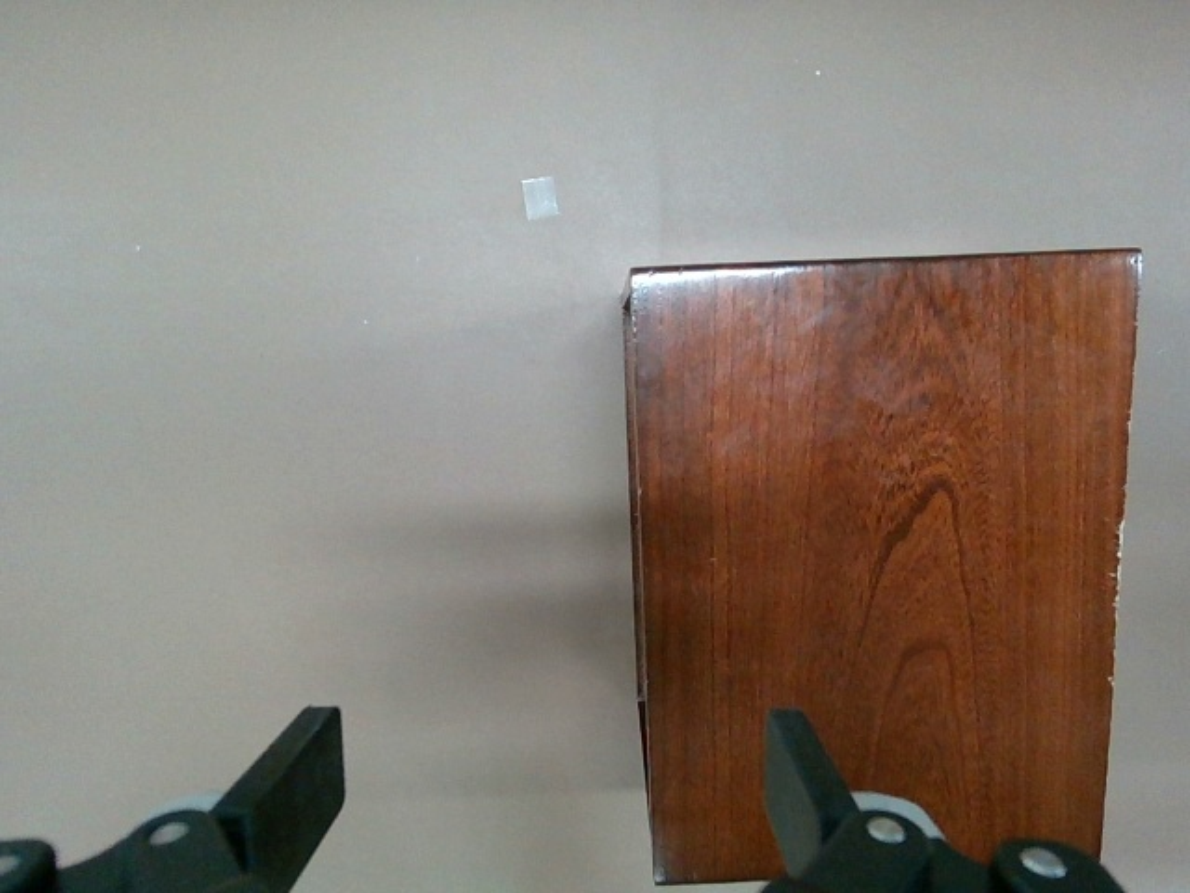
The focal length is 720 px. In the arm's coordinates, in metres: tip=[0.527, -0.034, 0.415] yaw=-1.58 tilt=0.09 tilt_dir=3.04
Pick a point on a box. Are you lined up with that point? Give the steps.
Box: pixel (884, 559)
Going straight down, the gripper lands at: (592, 441)
Offset right in the image ≈ 0.156 m
Offset up in the image ≈ -0.034 m
Image right, in the arm's axes = (cos(yaw), sin(yaw)) = (cos(-1.58), sin(-1.58)) = (-0.009, -1.000)
Image up, in the arm's axes = (-sin(yaw), cos(yaw)) = (1.000, -0.009)
Move = offset right × image right + offset up × image up = 0.156 × (-0.009, -1.000) + (-0.034) × (1.000, -0.009) = (-0.035, -0.156) m
Goal = tip + move = (0.527, -0.034) + (-0.035, -0.156) = (0.492, -0.190) m
Distance to move = √((-0.035)² + (-0.156)²) = 0.160 m
Lined up (within 0.02 m)? 0.160 ≥ 0.02, so no
